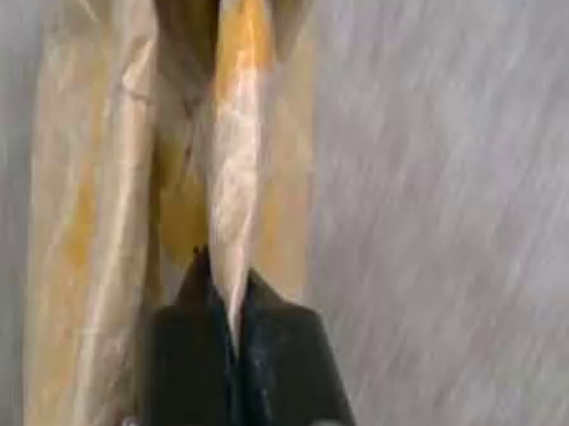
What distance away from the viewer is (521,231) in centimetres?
25.8

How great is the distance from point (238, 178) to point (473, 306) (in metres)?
0.130

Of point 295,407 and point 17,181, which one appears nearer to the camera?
point 295,407

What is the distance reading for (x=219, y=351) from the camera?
0.372 feet

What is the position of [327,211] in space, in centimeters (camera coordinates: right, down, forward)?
(1.4, 0.0, 23.2)

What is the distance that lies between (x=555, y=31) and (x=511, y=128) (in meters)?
0.049

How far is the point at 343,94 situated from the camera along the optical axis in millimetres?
252

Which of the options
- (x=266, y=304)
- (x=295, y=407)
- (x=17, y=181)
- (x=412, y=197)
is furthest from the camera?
(x=412, y=197)

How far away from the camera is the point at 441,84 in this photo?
26.9 cm

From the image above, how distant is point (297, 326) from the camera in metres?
0.122

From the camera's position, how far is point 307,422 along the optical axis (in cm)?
10.2

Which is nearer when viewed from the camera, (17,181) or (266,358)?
(266,358)

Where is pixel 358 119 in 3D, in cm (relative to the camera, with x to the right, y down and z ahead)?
(2.7, -2.6, 25.0)

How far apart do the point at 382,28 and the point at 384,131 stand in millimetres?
37

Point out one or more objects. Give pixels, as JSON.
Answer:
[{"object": "scrap", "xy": [164, 132]}]

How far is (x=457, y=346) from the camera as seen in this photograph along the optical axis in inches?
9.11

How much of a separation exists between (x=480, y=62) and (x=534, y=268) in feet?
0.225

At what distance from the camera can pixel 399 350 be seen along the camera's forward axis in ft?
0.732
